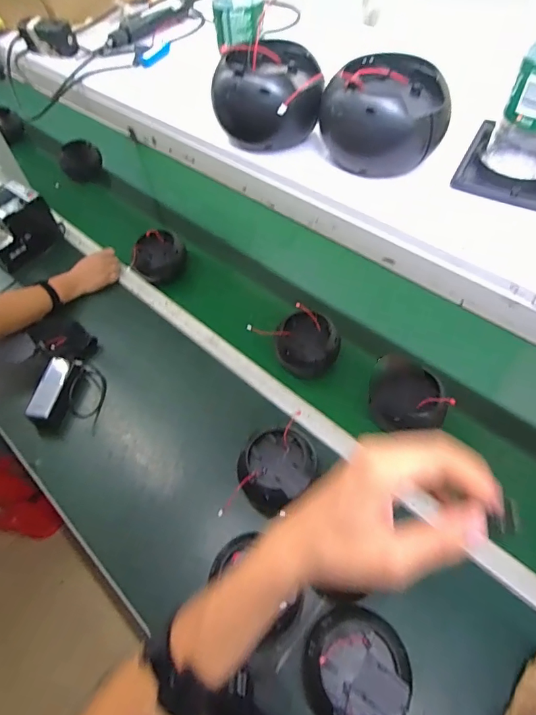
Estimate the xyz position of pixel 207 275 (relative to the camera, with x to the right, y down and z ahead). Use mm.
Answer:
(-156, -218, 1096)

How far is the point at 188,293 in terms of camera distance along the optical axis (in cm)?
109.5

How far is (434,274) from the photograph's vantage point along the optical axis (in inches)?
17.00

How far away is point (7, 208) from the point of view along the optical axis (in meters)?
1.036

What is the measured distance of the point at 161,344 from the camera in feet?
3.153

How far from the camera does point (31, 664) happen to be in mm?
1363

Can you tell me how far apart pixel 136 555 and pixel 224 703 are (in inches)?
18.16

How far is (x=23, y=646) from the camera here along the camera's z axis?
138.2 centimetres

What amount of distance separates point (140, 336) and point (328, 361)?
42.1cm

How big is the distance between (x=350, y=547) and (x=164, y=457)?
607 mm

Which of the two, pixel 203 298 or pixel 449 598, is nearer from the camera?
pixel 449 598

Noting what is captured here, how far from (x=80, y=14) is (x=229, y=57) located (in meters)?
0.496

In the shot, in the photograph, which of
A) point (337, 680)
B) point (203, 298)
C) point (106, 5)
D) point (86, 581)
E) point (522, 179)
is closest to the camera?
point (522, 179)

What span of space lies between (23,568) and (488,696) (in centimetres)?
135.5

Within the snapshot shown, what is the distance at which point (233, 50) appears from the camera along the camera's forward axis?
46.7 cm

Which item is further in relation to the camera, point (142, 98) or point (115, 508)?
point (115, 508)

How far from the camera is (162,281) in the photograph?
1049 mm

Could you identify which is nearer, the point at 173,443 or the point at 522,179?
the point at 522,179

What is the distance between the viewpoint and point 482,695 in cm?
63.5

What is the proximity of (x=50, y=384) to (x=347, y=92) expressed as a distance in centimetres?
75.4

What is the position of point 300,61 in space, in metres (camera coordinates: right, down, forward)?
(0.036, -0.335, 0.456)

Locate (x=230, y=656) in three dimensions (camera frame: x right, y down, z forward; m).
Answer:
(-0.027, 0.205, 0.335)

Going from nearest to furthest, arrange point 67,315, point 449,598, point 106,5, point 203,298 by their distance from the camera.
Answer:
point 449,598
point 106,5
point 67,315
point 203,298
